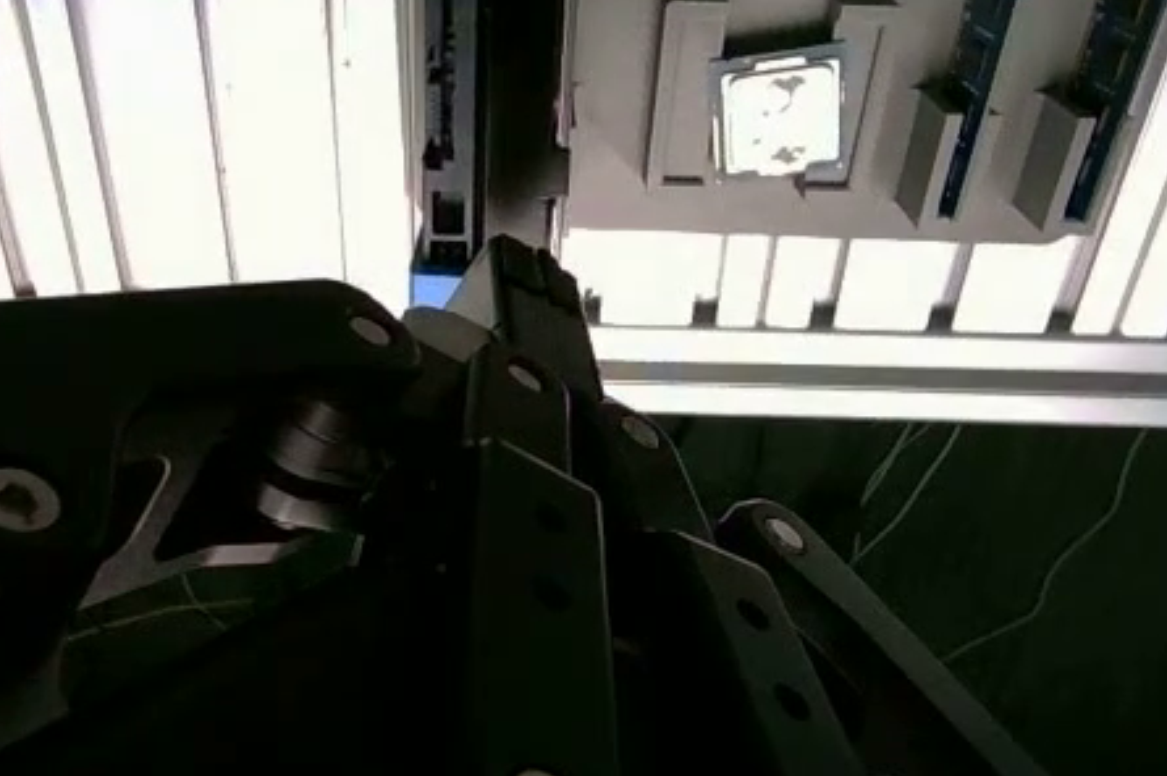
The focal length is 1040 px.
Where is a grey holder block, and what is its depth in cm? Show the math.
Pixel: (1060, 137)
Edge pixels: (1043, 228), (1063, 101)
Size in the image = sqrt((1063 - 1043)^2 + (228 - 101)^2) = 129 px
Actual size: about 3.6 cm
Distance from the camera = focal length * actual size / size in the image = 1040 * 3.6 / 129 = 29.0 cm
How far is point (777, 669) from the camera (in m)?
0.088
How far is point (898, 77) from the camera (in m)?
0.301
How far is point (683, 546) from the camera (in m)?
0.102
